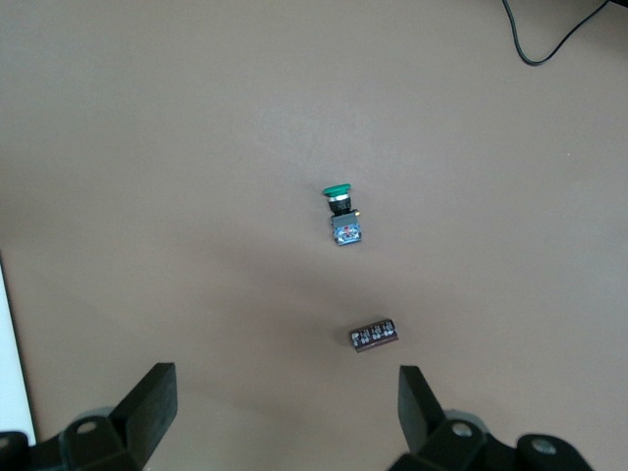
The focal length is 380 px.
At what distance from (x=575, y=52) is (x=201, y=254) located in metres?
0.58

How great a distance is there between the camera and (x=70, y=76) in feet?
1.70

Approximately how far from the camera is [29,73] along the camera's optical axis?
517mm

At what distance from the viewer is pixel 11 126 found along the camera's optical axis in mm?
525

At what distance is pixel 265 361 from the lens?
0.55m

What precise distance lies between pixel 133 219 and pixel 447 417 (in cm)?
52.2

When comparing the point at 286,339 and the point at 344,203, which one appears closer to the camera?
the point at 344,203

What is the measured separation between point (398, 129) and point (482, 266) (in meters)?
0.23

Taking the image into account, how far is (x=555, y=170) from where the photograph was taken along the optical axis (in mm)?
516

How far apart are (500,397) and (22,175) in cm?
76.0

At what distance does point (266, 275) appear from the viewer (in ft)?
1.77

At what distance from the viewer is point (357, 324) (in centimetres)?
54.4

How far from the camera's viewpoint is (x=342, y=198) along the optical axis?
0.50 meters

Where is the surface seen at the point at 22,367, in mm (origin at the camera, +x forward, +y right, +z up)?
(560, -438, -194)

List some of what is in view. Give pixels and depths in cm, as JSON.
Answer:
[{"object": "dark cylinder", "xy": [374, 337], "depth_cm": 52.1}]

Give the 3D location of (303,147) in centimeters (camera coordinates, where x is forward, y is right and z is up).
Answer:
(52.0, -1.7, 12.2)

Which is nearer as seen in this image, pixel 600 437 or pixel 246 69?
pixel 246 69
